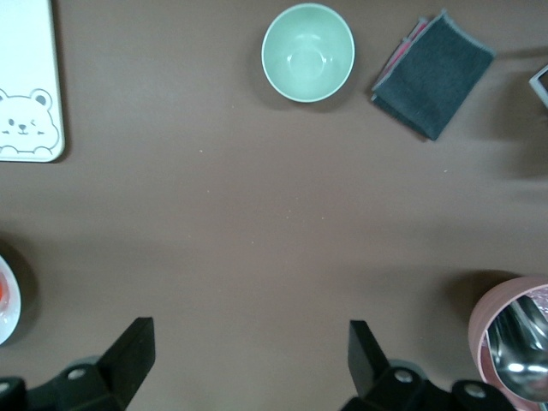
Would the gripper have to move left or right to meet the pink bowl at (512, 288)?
right

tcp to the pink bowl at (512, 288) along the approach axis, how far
10.5 inches

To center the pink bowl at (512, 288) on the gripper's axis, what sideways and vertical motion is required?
13.1 inches to the right, 3.3 inches down

